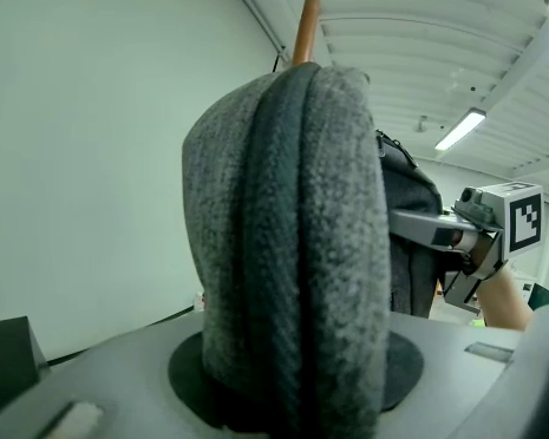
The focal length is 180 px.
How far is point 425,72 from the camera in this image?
109.4cm

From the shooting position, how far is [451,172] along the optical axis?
2.354m

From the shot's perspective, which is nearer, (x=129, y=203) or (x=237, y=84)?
(x=129, y=203)

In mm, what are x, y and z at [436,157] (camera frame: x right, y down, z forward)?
(2841, -1093, 2337)

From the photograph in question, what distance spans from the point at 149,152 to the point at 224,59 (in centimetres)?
68.1

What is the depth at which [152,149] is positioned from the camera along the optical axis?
65.1cm

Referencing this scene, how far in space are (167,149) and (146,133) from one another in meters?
0.115

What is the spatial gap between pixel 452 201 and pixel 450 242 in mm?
3824

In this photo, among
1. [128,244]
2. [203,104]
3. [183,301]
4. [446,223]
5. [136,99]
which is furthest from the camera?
[183,301]

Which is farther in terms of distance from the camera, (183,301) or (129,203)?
(183,301)

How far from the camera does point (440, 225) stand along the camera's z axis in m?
0.126

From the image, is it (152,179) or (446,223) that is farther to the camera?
(152,179)

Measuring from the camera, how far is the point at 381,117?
2173 mm

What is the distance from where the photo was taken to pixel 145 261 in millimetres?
738

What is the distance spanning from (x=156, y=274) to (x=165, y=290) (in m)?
0.129

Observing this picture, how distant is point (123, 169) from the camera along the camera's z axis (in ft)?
1.858

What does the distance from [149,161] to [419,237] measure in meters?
0.881

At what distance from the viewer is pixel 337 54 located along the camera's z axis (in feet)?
4.402

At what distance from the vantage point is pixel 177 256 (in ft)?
2.958

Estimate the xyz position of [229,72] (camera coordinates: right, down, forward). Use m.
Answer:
(-0.276, -0.856, 0.851)

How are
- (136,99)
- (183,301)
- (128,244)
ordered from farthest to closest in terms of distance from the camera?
(183,301) > (128,244) > (136,99)

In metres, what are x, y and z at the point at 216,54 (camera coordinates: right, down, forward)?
(-0.328, -0.882, 0.731)

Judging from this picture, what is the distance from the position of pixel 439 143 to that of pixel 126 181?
3136 millimetres
